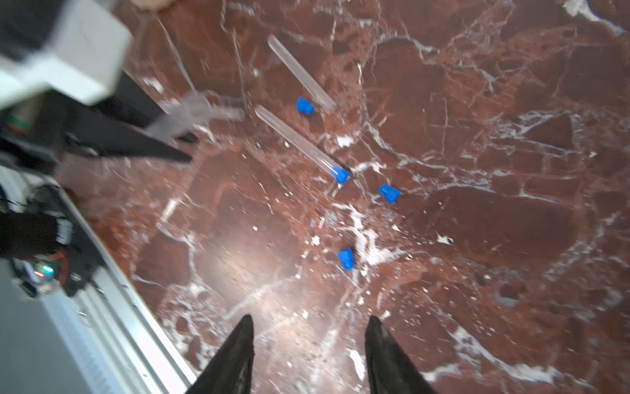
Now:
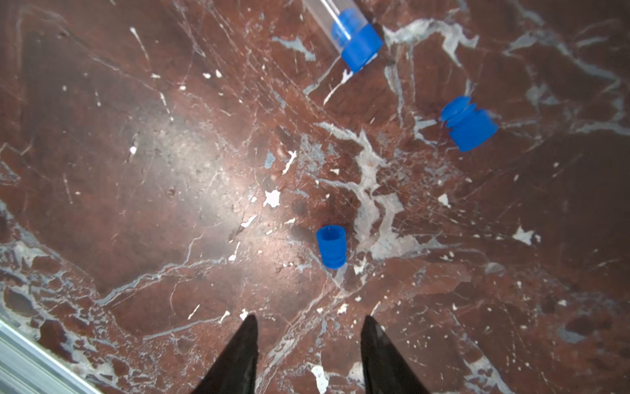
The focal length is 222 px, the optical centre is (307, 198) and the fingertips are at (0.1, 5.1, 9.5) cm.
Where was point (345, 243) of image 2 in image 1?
[353, 258]
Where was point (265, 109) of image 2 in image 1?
[309, 202]
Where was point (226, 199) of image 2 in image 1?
[294, 244]
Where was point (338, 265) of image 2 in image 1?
[352, 271]
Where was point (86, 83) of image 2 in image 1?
[240, 205]
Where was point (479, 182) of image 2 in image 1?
[409, 217]
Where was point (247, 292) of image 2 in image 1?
[306, 298]
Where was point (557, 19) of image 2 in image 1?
[412, 153]
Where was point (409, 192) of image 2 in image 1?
[378, 226]
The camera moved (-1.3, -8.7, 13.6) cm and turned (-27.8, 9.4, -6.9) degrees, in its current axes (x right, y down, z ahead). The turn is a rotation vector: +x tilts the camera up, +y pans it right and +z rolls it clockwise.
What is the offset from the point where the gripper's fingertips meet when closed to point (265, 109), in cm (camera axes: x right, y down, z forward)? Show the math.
Same point in image 1: (309, 202)
Lens distortion: small, but non-square pixels can throw off triangulation
Depth by eye ≈ 11.5 cm
Right of the camera ≈ -2.2 cm
Down from the camera ≈ -4.3 cm
From the fingertips = (right, down, depth) − fingertips = (-2.2, -4.3, 11.5) − (0.1, 5.1, 9.5) = (-2.3, -9.4, 2.0) cm
Between the fingers? no
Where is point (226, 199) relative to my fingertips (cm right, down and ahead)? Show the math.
Same point in image 1: (294, 244)
Lens distortion: small, but non-square pixels can throw off triangulation
Depth by eye ≈ 13.0 cm
Right of the camera = (x − centre x) × depth / focal length = (226 − 307) × 13.0 / 222 = -4.7 cm
Down from the camera = (y − centre y) × depth / focal length = (199 − 198) × 13.0 / 222 = 0.1 cm
From the fingertips = (right, down, depth) − fingertips = (-4.7, 0.1, 13.0) − (0.1, 5.1, 9.5) = (-4.8, -5.0, 3.5) cm
Between the fingers? no
